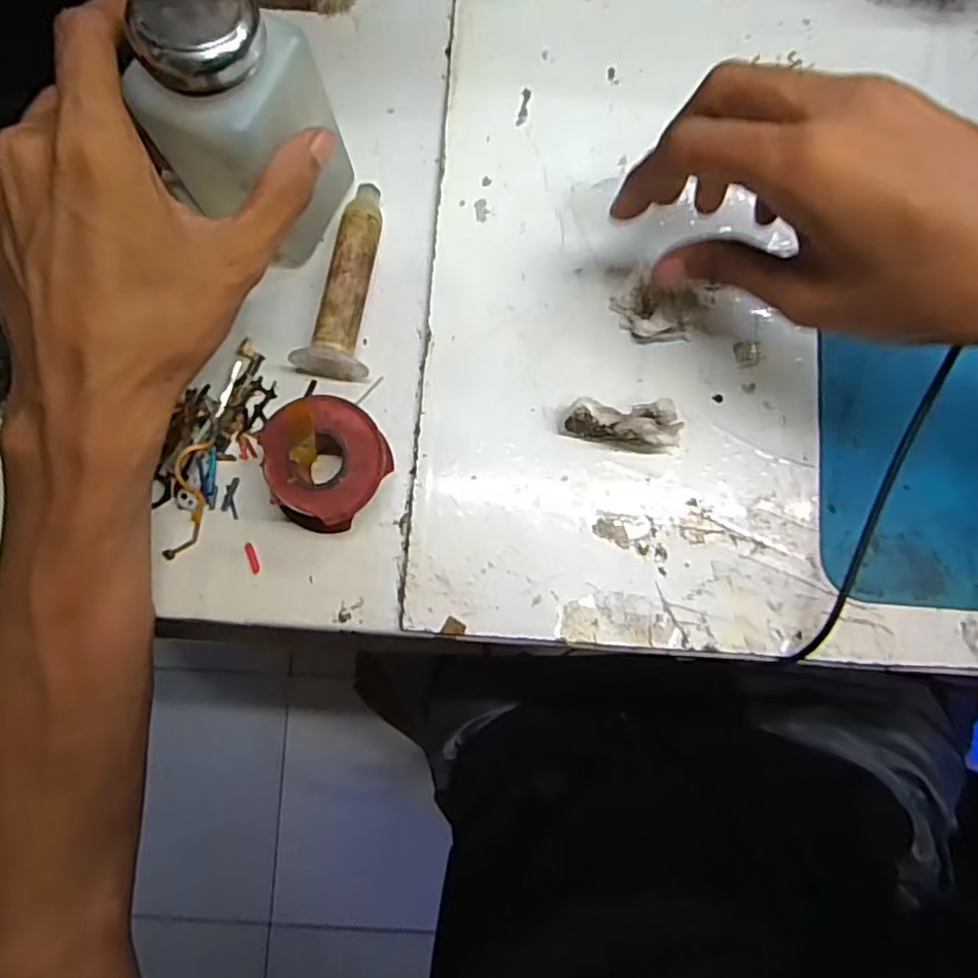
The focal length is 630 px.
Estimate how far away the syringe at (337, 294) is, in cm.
27.8
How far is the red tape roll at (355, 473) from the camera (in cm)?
26.2
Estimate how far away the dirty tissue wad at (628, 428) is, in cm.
26.1
